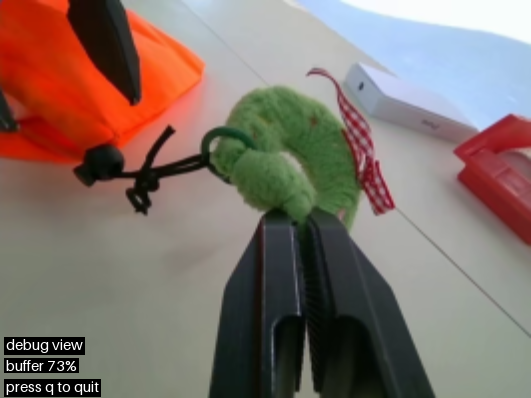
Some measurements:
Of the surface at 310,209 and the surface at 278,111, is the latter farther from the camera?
Yes.
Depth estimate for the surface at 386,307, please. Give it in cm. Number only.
6.2
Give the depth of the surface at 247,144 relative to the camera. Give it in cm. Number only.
10.9
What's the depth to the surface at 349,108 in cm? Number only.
12.2
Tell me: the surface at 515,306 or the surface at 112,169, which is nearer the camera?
surface at 112,169
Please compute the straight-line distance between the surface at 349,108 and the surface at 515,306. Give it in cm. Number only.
20.2
